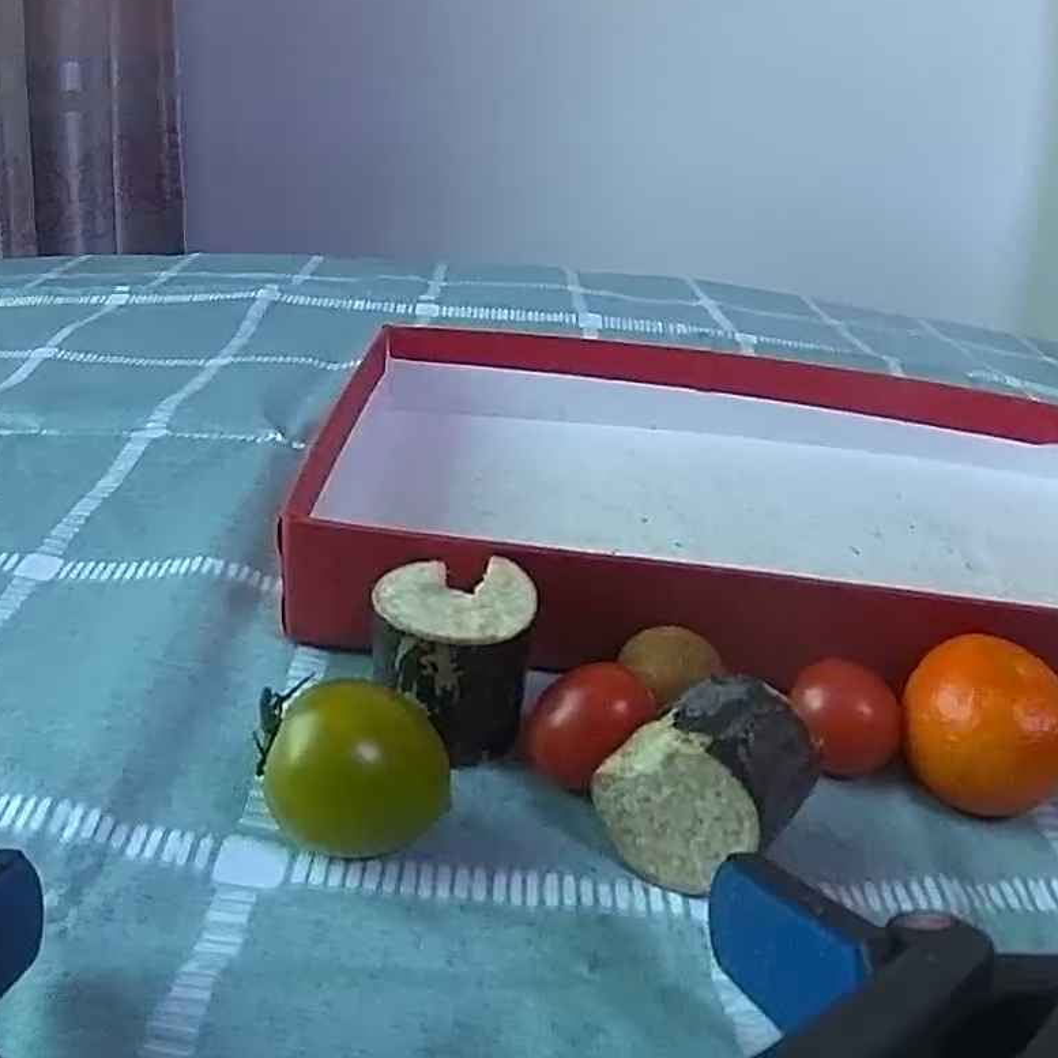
Prompt: If this photo were flipped top to bottom, would the brown round fruit seen at x=666, y=656 appear to the right or left of the dark cut cylinder seen at x=447, y=644?
Response: right

Prompt: Sweeping a vertical line from the image's left edge toward its right, would it reach the brown round fruit seen at x=666, y=656 before the dark cut cylinder seen at x=447, y=644?
Response: no

Prompt: Would shoving the green tomato seen at x=356, y=774 rightward bring it closer to the middle of the picture?
Response: yes

Prompt: Sliding the green tomato seen at x=356, y=774 straight sideways out of the frame, which way is the longer trip, left or right?
Response: right

